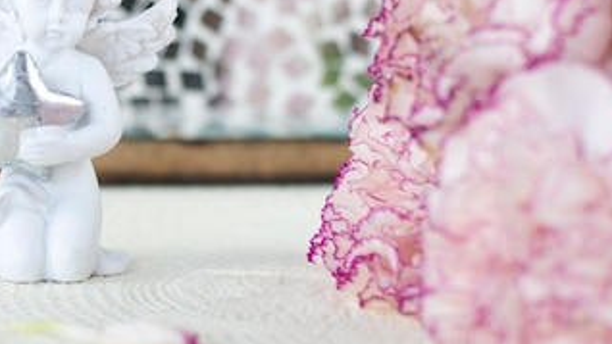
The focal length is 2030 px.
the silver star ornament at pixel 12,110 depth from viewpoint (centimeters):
50.1
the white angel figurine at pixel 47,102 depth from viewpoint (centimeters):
50.1
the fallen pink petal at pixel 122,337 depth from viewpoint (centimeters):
44.1
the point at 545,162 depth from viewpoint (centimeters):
39.5
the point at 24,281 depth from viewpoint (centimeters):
50.8
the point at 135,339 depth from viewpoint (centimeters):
43.9
